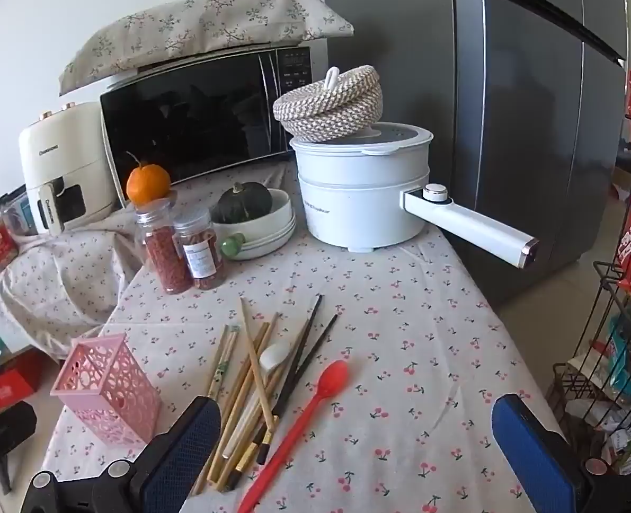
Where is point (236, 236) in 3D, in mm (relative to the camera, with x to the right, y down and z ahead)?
(-122, -33, 496)

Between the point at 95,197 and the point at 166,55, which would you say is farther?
the point at 95,197

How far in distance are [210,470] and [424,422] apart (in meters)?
0.20

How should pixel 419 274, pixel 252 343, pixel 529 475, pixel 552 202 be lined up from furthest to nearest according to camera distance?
pixel 552 202 > pixel 419 274 > pixel 252 343 > pixel 529 475

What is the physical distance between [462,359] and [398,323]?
0.09 meters

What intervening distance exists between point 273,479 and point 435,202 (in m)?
0.38

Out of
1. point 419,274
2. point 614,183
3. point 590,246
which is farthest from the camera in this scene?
point 614,183

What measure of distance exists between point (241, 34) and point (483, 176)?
0.54 meters

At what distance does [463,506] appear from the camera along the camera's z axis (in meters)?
0.18

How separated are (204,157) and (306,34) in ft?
1.09

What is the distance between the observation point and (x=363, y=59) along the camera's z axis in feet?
2.36

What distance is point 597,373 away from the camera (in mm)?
271

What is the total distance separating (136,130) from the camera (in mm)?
549

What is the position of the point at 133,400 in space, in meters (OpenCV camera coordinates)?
(-0.186, 0.132, 0.266)

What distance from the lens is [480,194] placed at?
54.9 centimetres

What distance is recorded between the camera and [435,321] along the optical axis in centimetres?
37.4

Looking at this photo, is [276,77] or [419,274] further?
[276,77]

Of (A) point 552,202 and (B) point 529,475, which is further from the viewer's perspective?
(A) point 552,202

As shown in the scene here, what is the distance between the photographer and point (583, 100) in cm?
56.1

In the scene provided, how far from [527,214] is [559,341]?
1.145 ft

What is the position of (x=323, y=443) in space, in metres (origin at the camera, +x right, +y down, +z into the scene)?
(0.003, 0.167, 0.259)

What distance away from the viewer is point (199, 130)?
0.61 metres

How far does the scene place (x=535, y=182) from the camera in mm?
607
